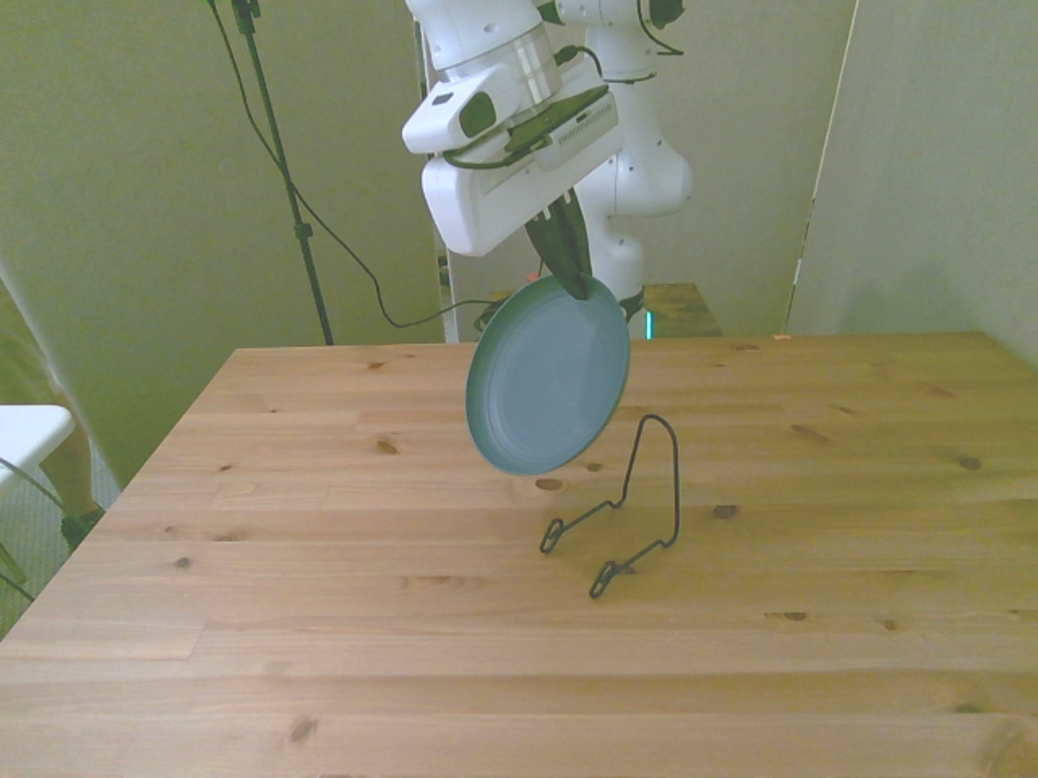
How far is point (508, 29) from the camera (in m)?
0.436
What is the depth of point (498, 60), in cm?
44.2
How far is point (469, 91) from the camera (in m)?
0.445
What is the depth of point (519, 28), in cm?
44.0
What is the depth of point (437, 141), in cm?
44.5
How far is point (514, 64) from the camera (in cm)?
44.6
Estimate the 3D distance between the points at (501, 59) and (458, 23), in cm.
3.7
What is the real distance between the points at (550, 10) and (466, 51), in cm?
48.5
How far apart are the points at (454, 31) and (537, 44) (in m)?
0.060
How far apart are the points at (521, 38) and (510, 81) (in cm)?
2.9
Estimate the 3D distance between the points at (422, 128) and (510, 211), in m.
0.089
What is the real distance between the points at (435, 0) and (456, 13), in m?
0.016
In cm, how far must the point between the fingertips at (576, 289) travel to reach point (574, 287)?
1.6
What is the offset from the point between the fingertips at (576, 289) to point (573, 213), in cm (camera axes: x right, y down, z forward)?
-0.6, -6.0, -3.8
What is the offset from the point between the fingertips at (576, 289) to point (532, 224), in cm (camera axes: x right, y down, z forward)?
-4.2, -4.5, -5.9
